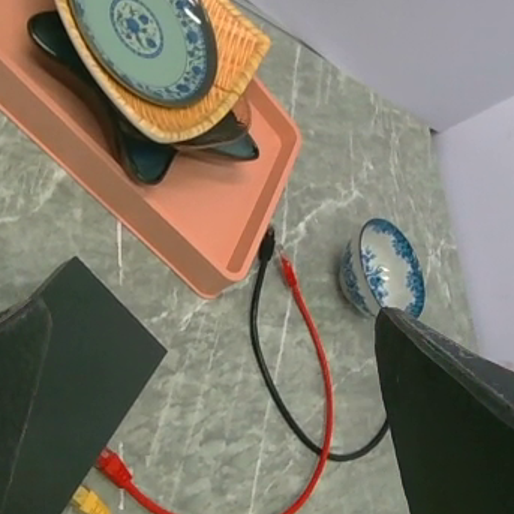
**State the distance between the gripper fingertips and the red plug at (111, 468). Tell me briefly.**
Around 0.285 metres to the red plug at (111, 468).

**Along the viewing direction, how far away is the yellow plug at (93, 505)? Tell me briefly.**
0.373 metres, roughly.

**Measure the sideways offset of the yellow plug at (93, 505) from the jaws. Tell me briefly.**
Something like 0.083 metres left.

